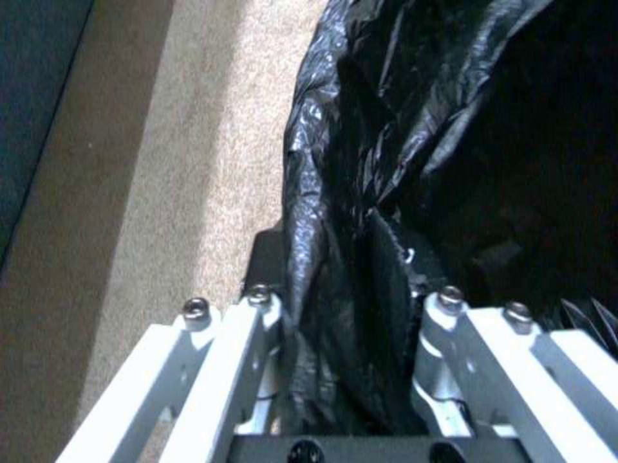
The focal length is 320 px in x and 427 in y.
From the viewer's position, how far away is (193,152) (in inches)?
18.07

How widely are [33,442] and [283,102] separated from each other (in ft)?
1.44

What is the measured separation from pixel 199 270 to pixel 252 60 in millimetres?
255

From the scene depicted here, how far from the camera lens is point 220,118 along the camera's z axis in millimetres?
466

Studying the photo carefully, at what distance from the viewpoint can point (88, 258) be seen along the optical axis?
43.2cm

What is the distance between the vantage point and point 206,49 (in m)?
0.52

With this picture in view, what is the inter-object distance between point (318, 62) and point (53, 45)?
1.955 ft

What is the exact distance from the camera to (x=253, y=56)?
48.6 centimetres

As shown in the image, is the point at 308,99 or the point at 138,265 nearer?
the point at 308,99

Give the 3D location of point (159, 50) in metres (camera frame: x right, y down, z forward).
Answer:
(-0.258, -0.235, 0.543)

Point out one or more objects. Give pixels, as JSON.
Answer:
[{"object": "crinkly bag", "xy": [360, 191]}]

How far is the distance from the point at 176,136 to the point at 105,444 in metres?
0.47

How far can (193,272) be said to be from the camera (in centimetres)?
39.9

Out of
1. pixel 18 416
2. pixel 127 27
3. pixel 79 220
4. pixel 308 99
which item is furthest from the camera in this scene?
pixel 127 27

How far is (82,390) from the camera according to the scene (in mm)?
373

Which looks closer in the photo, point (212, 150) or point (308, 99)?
point (308, 99)

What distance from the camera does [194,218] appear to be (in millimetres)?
424

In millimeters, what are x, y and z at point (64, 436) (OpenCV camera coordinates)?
(-283, 180, 359)
